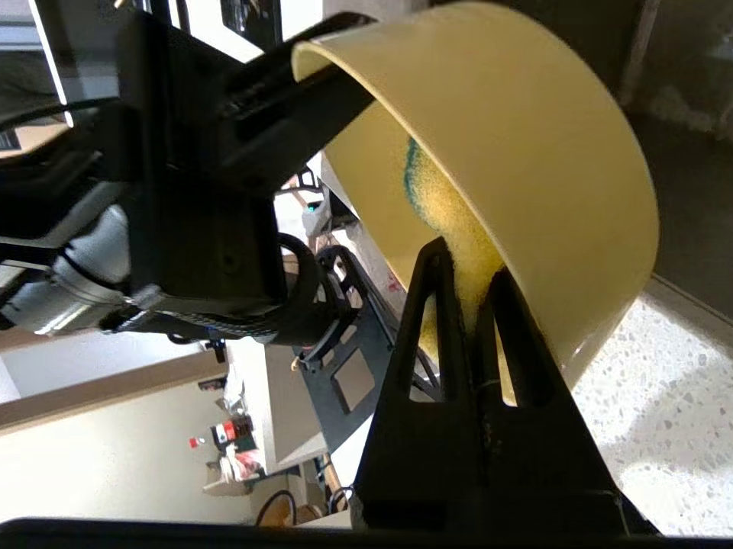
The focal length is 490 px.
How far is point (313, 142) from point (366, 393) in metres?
0.397

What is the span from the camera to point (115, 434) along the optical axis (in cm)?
351.9

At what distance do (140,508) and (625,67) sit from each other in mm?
4217

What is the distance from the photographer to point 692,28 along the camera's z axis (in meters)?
0.334

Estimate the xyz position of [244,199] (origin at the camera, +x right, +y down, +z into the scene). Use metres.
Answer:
(-0.048, -0.030, 0.204)

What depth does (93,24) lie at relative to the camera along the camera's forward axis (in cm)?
110.8

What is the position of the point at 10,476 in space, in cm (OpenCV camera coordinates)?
(-227.1, 130.2, 337.5)

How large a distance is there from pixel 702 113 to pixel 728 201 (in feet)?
0.370

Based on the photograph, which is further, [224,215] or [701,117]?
[701,117]

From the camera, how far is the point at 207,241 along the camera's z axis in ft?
0.624

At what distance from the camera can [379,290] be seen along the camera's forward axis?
60.5cm

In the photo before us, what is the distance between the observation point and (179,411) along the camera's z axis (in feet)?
11.898

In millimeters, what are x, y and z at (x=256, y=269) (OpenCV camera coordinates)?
(-43, -2, 201)

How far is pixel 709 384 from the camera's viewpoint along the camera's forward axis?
0.173 m

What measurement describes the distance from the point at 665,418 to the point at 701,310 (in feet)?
0.158

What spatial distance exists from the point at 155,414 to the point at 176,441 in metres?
0.271

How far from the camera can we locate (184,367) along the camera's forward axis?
3770mm

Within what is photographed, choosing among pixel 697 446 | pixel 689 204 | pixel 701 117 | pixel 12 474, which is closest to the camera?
pixel 697 446

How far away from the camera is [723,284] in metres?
0.196

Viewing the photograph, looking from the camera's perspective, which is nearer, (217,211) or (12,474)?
(217,211)

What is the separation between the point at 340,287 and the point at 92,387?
12.096 ft

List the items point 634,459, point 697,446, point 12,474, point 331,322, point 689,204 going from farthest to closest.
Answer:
point 12,474 → point 331,322 → point 689,204 → point 634,459 → point 697,446
